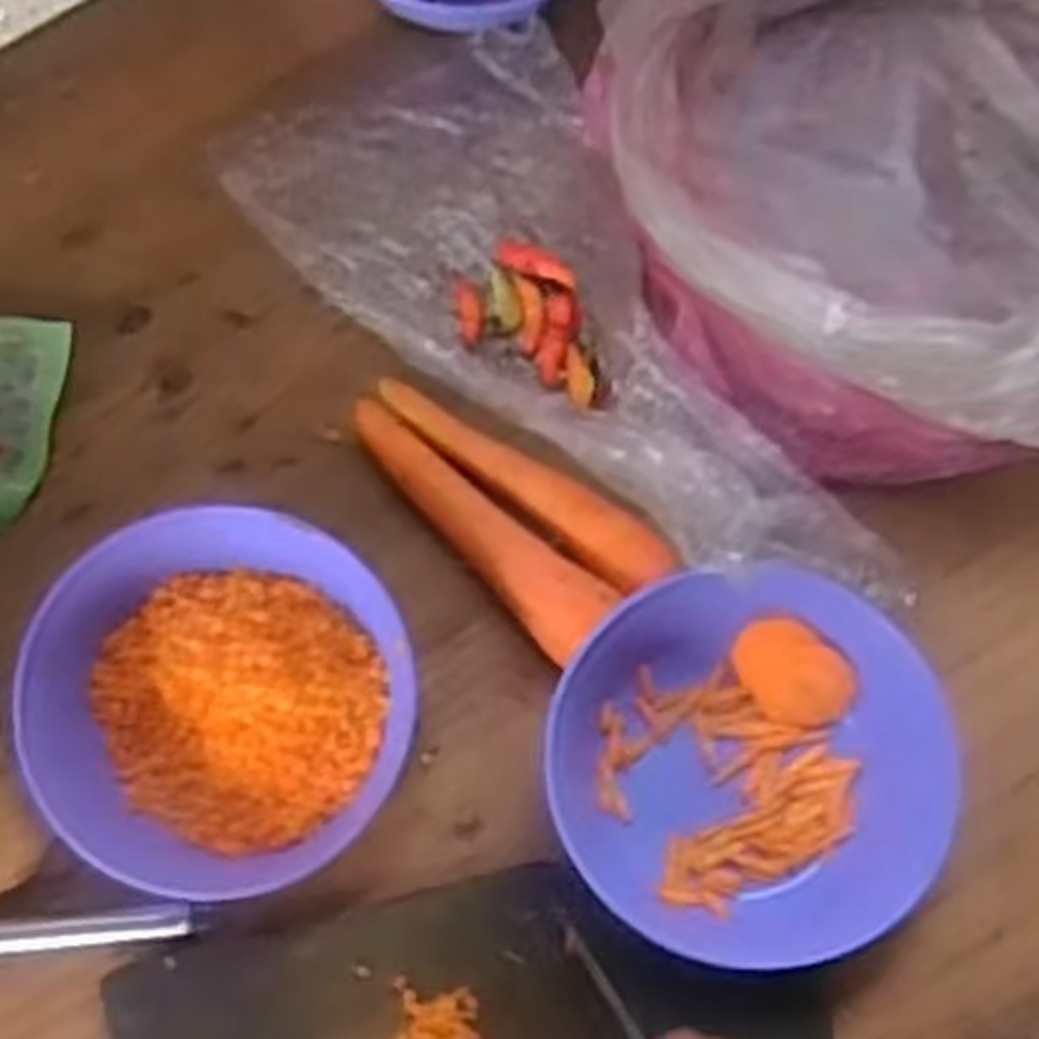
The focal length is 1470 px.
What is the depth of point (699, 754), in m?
0.513
